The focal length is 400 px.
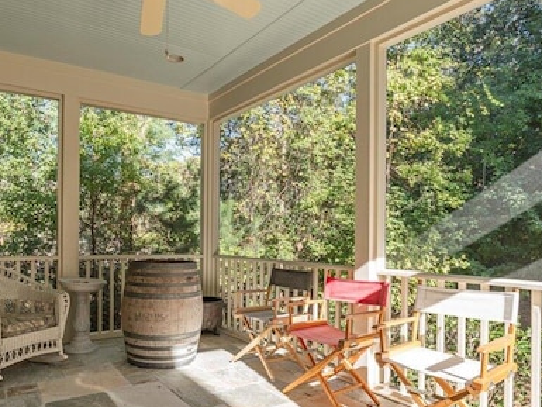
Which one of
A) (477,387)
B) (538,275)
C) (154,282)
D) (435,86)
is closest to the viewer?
(477,387)

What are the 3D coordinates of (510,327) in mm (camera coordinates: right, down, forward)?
(1236, 660, 2201)

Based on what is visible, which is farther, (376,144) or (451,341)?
(451,341)

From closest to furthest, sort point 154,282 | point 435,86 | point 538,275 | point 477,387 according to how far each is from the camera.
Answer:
point 477,387, point 154,282, point 538,275, point 435,86

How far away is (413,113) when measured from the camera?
6343mm

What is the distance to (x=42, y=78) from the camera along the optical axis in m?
3.71

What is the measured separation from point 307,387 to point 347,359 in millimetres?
429

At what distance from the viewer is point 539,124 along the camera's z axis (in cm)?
552

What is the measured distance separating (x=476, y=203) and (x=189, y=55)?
4.22 m

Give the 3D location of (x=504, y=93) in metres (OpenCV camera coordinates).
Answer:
(3.05, -1.43, 5.80)

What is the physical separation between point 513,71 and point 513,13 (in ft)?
2.66

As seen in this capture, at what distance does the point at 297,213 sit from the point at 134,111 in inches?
129

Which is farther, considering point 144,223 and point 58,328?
point 144,223

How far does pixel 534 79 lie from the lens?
5.64 meters

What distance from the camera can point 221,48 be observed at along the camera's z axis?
146 inches

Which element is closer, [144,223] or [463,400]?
[463,400]

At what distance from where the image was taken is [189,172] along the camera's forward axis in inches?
269

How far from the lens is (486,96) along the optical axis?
5.94 meters

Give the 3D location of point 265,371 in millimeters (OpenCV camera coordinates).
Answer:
(-59, 1362, 3133)

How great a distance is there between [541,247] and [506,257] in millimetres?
386

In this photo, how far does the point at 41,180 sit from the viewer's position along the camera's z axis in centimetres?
611

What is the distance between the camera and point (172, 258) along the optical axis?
4.13 meters

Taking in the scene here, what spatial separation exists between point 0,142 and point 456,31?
725cm
